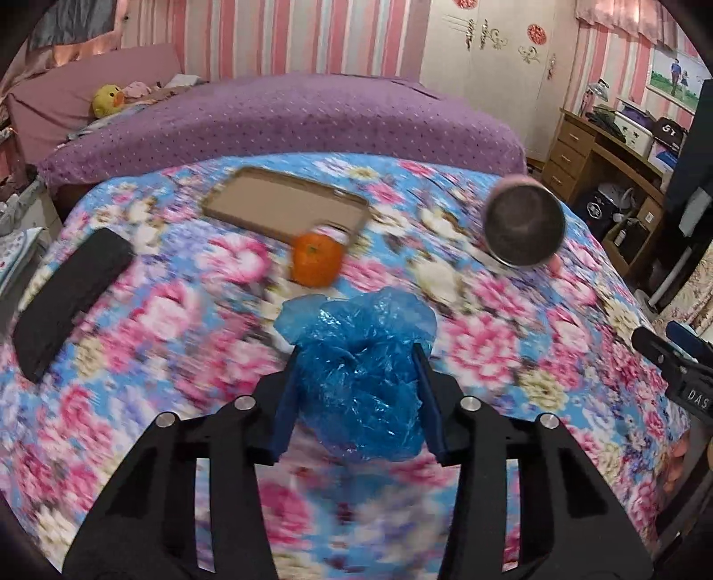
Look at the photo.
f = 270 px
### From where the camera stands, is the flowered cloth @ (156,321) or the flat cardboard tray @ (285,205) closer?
flowered cloth

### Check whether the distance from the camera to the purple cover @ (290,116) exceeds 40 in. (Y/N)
N

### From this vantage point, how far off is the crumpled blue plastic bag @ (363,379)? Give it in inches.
4.0

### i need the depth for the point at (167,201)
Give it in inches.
8.7

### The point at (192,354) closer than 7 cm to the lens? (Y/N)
N

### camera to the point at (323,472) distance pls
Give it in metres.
0.103

